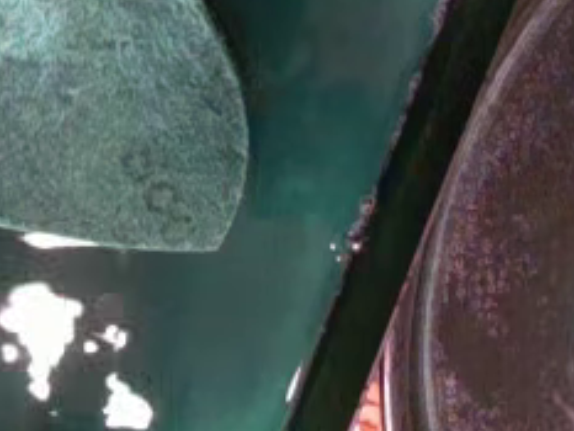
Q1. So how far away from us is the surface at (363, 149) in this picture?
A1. About 22.7 centimeters

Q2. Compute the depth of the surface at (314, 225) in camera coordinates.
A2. About 23.2 centimeters

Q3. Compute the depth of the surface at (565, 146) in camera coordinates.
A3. About 22.6 centimeters

